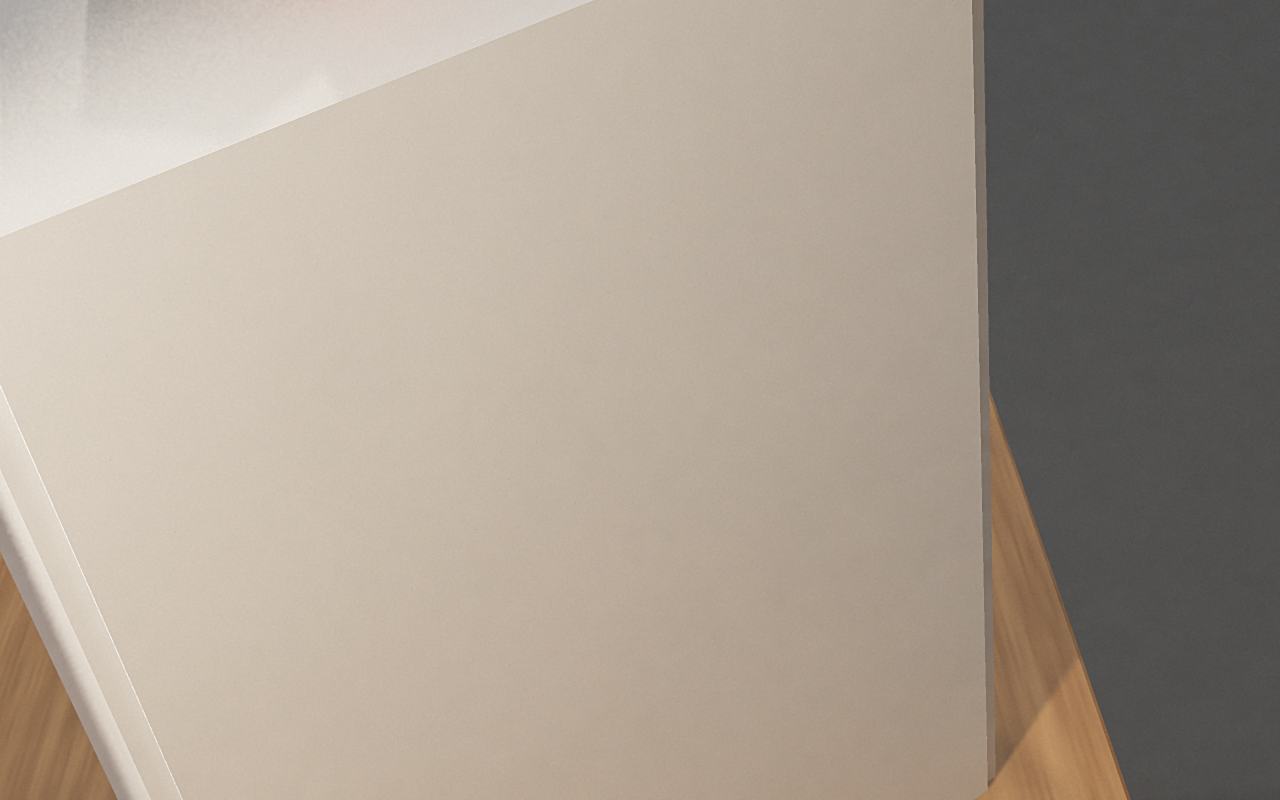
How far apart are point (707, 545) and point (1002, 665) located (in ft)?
0.951

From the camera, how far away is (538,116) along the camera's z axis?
47.6 centimetres

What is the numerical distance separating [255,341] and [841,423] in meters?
0.227

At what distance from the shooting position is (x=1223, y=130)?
2548mm

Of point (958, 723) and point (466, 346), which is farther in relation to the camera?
point (958, 723)

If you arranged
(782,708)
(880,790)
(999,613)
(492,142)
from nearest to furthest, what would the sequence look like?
(492,142)
(782,708)
(880,790)
(999,613)

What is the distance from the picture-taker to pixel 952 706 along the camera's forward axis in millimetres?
726

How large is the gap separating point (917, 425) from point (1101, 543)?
4.379ft

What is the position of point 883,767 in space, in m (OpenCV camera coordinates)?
(0.100, 0.151, 0.718)

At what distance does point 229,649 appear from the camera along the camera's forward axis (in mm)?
500

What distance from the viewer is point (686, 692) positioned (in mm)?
624

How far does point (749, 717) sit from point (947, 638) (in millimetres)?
99

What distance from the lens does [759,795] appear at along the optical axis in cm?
67.8

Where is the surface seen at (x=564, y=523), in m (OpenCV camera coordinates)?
(-0.024, 0.039, 0.552)

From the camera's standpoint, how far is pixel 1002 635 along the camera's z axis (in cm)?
84.7

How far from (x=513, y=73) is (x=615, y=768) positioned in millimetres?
270

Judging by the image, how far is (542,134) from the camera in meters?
0.480

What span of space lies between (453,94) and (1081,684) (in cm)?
48.8

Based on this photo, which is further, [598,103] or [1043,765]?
[1043,765]

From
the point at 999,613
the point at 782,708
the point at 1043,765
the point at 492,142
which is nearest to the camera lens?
the point at 492,142

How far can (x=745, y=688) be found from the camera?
25.30 inches

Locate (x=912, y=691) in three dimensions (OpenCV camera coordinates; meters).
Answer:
(0.110, 0.118, 0.705)
